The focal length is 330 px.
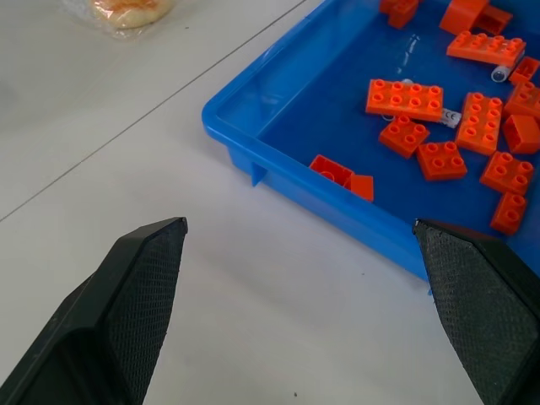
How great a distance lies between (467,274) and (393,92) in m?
0.235

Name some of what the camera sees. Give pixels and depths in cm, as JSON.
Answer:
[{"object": "brick", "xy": [525, 69], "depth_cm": 29.6}]

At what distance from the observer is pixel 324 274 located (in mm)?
223

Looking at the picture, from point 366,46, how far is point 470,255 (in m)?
0.310

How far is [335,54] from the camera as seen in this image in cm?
31.8

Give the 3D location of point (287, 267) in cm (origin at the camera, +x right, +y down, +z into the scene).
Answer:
(1.3, 4.2, 22.4)

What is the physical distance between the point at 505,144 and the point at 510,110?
0.107 feet

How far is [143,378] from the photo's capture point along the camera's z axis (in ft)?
0.230

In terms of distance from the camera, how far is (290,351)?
198 mm

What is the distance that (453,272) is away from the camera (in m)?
0.080

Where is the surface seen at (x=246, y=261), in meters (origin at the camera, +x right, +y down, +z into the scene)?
(-0.015, 0.038, 0.226)

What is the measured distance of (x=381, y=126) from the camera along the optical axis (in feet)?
0.909

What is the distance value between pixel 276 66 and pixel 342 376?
0.218 m

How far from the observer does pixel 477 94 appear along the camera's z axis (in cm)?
28.2

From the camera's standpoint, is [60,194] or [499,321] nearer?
[499,321]

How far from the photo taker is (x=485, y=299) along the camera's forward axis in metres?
0.069

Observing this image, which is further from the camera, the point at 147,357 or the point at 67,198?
the point at 67,198

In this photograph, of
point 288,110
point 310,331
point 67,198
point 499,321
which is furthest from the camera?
point 288,110
